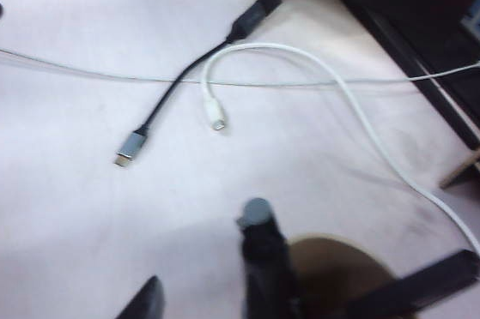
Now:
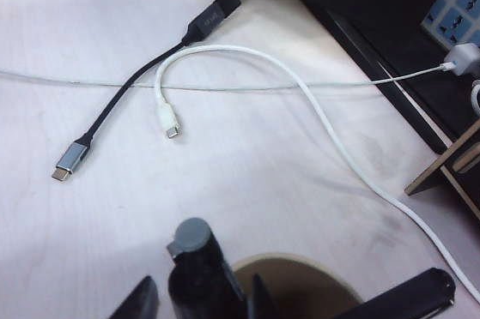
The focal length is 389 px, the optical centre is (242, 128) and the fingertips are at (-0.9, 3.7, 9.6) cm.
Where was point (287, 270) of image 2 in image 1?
[330, 250]
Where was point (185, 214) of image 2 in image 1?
[231, 200]
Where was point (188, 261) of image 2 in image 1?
[255, 232]
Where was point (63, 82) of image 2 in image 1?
[121, 78]
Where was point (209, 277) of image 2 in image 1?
[274, 245]
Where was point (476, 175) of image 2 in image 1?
out of view
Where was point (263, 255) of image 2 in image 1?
[309, 235]
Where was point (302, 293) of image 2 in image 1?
[343, 272]
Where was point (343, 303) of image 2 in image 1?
[379, 279]
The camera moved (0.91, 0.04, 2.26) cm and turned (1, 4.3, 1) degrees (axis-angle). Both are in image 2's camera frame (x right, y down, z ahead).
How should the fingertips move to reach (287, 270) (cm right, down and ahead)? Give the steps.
Match in image 1: (330, 250)
Lens distortion: small
Corrected for the turn = (330, 250) rotated by (-1, -4.3, -1) degrees = (302, 254)
Shift in y = 254 - 270 = -16 px
Pixels from centre = 254 - 128 = 126 px
Depth = (focal length * move down - pixels from centre * move ahead) / shift = (389 * 0.04 - 126 * 2.26) / (-16) = (15.56 - 284.76) / (-16) = -269.2 / (-16) = 16.8 cm
Right of the camera = (x - centre x) * depth / focal length = (287 - 242) * 16.8 / 389 = 1.9 cm
Down from the camera = (y - centre y) * depth / focal length = (270 - 128) * 16.8 / 389 = 6.1 cm
Offset = (right, down, depth) - fingertips = (1.9, 6.1, 16.8) - (-0.9, 3.7, 9.6) = (2.8, 2.4, 7.2) cm
Between the fingers? no
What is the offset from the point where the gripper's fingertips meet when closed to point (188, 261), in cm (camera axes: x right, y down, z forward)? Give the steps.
Match in image 1: (255, 232)
Lens distortion: small
Corrected for the turn = (255, 232) rotated by (-1, -4.3, -1) degrees = (228, 239)
Shift in x = 228 - 188 = 40 px
Pixels from centre = 228 - 242 = -14 px
Depth = (focal length * move right - pixels from centre * move ahead) / shift = (389 * 0.91 - (-14) * 2.26) / 40 = (353.99 - (-31.64)) / 40 = 385.63 / 40 = 9.6 cm
Right of the camera = (x - centre x) * depth / focal length = (188 - 242) * 9.6 / 389 = -1.3 cm
Down from the camera = (y - centre y) * depth / focal length = (261 - 128) * 9.6 / 389 = 3.3 cm
Offset = (right, down, depth) - fingertips = (-1.3, 3.3, 9.6) - (-0.9, 3.7, 9.6) = (-0.4, -0.4, 0.0) cm
Between the fingers? yes
